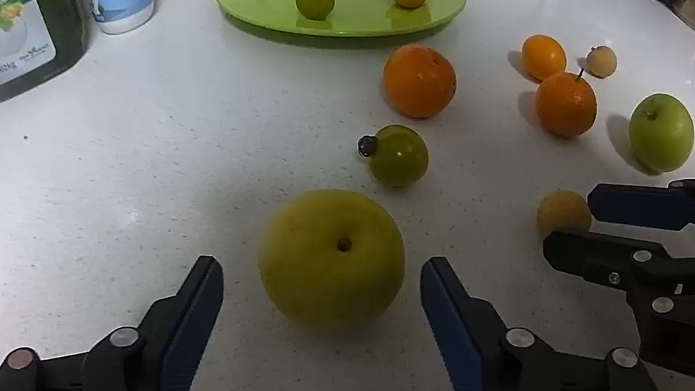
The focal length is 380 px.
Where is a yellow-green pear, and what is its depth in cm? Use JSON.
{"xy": [330, 257], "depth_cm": 10.9}
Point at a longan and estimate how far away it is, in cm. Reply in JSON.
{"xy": [601, 61], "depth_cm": 24.0}
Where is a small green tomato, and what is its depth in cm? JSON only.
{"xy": [315, 0], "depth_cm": 26.4}
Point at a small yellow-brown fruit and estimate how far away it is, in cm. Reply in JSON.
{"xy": [561, 212], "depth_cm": 14.3}
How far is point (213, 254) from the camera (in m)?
0.158
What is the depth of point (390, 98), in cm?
20.5
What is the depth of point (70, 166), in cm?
19.2
